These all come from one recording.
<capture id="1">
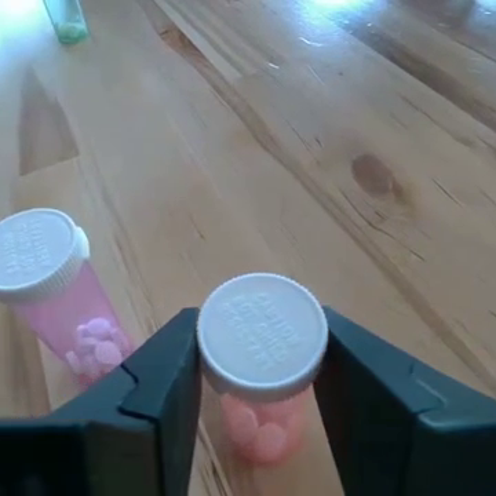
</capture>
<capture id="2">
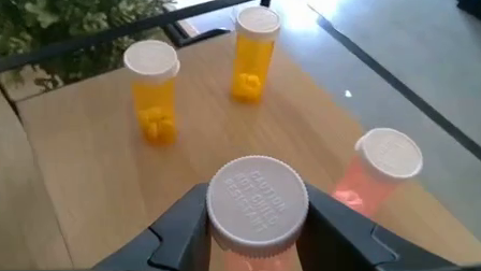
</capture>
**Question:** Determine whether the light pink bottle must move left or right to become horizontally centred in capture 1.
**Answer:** right

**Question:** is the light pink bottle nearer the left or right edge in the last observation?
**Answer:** right

